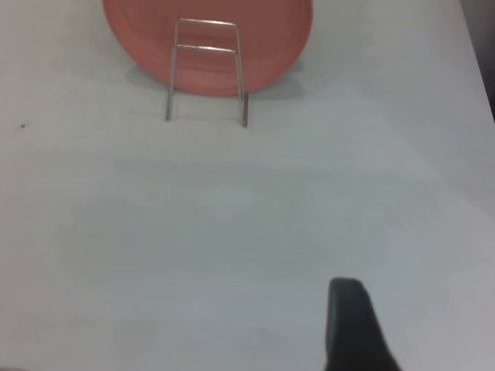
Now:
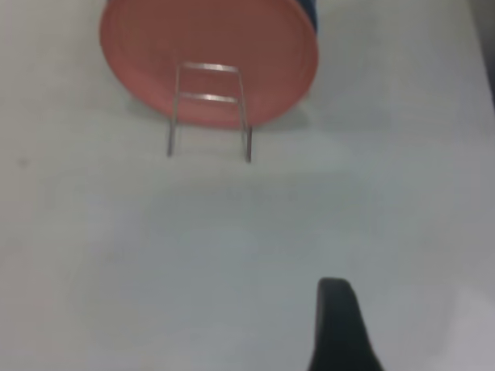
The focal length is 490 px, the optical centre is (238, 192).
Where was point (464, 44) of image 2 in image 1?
[450, 26]
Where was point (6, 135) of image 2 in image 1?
[6, 100]
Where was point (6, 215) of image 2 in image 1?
[3, 172]
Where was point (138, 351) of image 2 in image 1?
[135, 298]
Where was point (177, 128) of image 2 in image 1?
[175, 94]
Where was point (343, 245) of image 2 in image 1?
[339, 202]
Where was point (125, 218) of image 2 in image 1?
[123, 176]
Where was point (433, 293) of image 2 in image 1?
[429, 246]
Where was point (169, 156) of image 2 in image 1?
[167, 120]
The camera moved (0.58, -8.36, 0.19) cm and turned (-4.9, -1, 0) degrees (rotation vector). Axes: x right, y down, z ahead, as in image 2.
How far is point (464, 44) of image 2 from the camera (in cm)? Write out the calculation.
Match in image 1: (450, 26)
Lens distortion: small
Without the rotation = (450, 26) rotated by (4.9, 1, 0) degrees = (468, -24)
Disparity in y = -24 - 44 = -68 px
Pixels from centre = -24 - 192 = -216 px
Depth = (focal length * move down - pixels from centre * move ahead) / disparity = (490 * (-8.36) - (-216) * 0.19) / (-68) = (-4096.4 - (-41.04)) / (-68) = -4055.36 / (-68) = 59.6 cm
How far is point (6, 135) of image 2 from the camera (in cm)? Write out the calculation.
Match in image 1: (6, 100)
Lens distortion: small
Without the rotation = (6, 100) rotated by (4.9, 1, 0) degrees = (12, 57)
Disparity in y = 57 - 135 = -78 px
Pixels from centre = 57 - 192 = -135 px
Depth = (focal length * move down - pixels from centre * move ahead) / disparity = (490 * (-8.36) - (-135) * 0.19) / (-78) = (-4096.4 - (-25.65)) / (-78) = -4070.75 / (-78) = 52.2 cm
